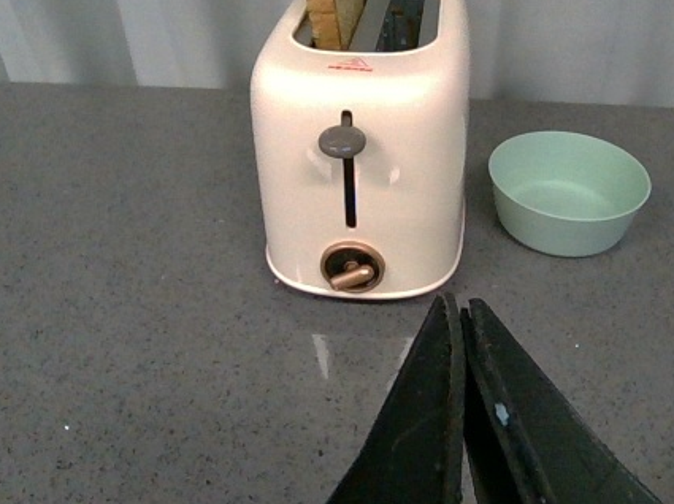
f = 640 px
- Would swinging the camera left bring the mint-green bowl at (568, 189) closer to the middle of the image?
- no
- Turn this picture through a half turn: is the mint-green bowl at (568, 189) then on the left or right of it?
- left
